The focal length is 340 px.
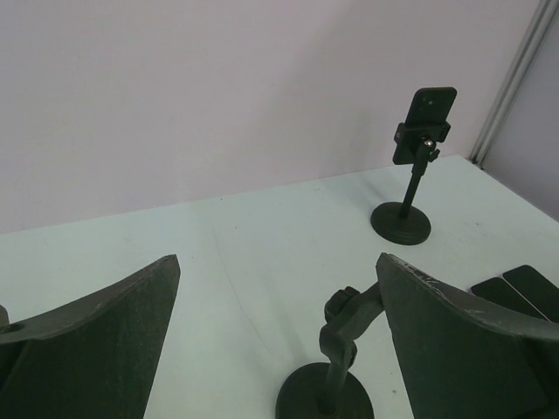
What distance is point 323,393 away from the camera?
37.2 cm

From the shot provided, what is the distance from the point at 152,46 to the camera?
1.642 feet

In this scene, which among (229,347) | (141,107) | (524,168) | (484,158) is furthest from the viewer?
(484,158)

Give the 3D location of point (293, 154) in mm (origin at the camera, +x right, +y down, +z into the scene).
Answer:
(24, -119, 711)

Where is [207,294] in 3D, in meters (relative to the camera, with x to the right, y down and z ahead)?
(-0.114, 0.125, 0.516)

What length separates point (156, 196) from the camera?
2.154 ft

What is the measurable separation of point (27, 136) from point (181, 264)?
303 mm

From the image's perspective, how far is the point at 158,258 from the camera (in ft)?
1.861

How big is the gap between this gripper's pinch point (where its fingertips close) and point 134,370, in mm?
70

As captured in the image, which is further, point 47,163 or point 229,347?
point 47,163

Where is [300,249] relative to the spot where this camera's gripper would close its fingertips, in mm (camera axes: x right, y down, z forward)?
(34, 47, 450)

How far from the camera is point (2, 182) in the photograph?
54.3 cm

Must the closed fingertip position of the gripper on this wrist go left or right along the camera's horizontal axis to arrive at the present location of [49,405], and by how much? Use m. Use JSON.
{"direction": "left", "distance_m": 0.045}

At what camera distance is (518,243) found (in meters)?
0.640

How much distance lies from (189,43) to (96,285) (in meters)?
0.395

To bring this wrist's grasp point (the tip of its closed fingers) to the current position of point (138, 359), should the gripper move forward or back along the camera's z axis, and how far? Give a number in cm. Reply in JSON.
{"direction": "back", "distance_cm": 4.2}

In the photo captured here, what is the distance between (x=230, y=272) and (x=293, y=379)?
20.2cm

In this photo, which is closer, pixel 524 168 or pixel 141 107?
pixel 141 107

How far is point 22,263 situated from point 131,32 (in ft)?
1.312

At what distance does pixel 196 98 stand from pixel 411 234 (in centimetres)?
44.9

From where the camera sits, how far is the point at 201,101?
576 millimetres

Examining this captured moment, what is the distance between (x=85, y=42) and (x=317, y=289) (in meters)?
0.490

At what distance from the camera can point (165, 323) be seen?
0.432 ft

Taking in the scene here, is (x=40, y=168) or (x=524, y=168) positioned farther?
(x=524, y=168)

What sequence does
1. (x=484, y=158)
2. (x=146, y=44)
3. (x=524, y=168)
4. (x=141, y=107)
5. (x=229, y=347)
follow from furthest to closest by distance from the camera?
1. (x=484, y=158)
2. (x=524, y=168)
3. (x=141, y=107)
4. (x=146, y=44)
5. (x=229, y=347)

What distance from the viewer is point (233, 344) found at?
0.457m

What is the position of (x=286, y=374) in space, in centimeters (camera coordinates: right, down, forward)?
(0.4, 20.5, 43.0)
